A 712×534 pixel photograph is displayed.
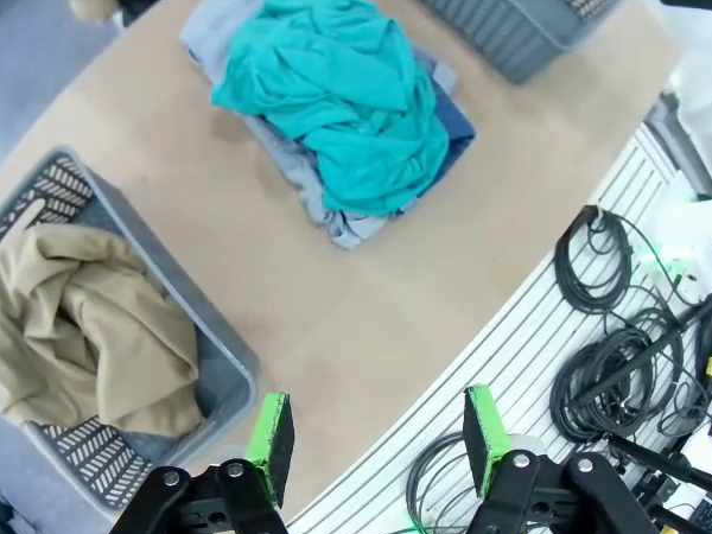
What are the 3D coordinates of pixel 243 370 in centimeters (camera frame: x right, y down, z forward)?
(-9.3, 8.6, 34.6)

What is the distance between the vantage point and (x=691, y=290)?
656 millimetres

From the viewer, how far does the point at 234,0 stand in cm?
41.9

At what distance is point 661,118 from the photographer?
5.126ft

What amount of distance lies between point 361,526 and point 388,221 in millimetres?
494

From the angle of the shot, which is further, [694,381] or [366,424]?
[694,381]

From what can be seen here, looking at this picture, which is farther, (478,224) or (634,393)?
(634,393)

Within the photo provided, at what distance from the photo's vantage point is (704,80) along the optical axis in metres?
1.271

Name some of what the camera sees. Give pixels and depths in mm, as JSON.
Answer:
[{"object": "ribbed white platform", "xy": [503, 337], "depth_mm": 651}]

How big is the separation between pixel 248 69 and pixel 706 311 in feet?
2.950

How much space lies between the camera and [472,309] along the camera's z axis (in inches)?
19.64

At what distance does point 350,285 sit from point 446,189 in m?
0.160

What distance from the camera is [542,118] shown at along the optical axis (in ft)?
1.693

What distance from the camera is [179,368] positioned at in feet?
1.331

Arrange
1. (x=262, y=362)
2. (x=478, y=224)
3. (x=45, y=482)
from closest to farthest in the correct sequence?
(x=262, y=362)
(x=478, y=224)
(x=45, y=482)

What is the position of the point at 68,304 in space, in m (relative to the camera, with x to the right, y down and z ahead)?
(-0.273, 0.036, 0.347)

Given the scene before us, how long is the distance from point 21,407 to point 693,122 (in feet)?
7.608

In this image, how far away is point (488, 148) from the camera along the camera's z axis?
505 mm
